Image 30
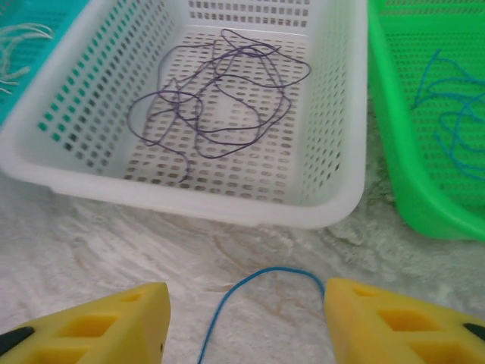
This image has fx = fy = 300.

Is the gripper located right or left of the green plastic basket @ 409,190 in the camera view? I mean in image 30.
left
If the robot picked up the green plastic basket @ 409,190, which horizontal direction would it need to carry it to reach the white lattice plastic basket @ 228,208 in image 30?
left
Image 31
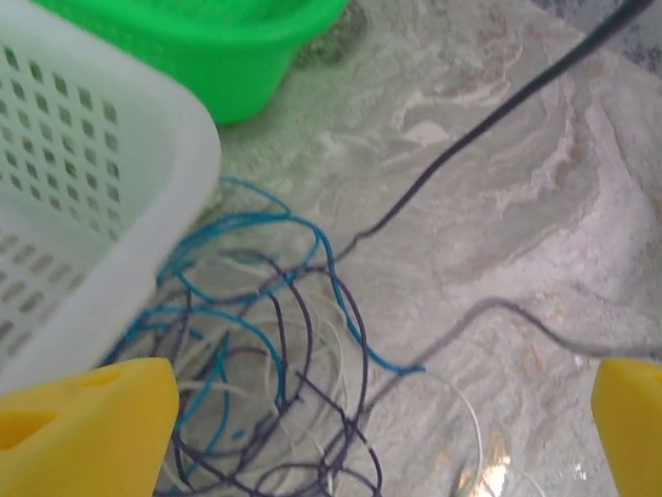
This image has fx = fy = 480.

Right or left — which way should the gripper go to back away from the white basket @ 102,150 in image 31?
right
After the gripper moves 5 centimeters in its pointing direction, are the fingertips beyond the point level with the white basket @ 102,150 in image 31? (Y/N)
N
